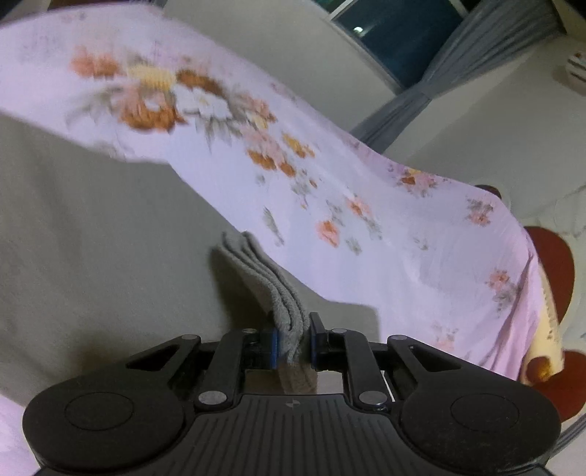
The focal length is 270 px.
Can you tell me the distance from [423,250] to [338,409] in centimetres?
76.5

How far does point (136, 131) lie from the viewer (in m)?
0.29

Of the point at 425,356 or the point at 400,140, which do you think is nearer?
the point at 425,356

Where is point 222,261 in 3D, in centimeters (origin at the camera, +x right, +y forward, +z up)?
(-6.9, 25.9, -0.8)

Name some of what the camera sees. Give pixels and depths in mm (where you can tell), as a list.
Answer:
- pink floral bedsheet [329,205]: 541 mm
- pants [267,278]

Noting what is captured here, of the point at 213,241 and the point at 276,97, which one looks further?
the point at 276,97

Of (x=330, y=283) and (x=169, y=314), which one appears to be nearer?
(x=169, y=314)

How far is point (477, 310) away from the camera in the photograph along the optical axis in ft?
1.94

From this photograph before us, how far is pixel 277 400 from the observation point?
0.06 metres

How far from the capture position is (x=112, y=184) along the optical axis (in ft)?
0.70

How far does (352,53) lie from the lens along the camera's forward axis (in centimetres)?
144.8

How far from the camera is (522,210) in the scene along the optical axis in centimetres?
109.4

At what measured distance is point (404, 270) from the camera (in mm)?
630

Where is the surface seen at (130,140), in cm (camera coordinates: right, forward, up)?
(-20.3, 27.7, 14.1)

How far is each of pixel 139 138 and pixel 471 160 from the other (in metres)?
1.94

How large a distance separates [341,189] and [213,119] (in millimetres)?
345

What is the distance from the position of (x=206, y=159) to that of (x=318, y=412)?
0.37 m

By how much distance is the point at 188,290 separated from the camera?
222mm
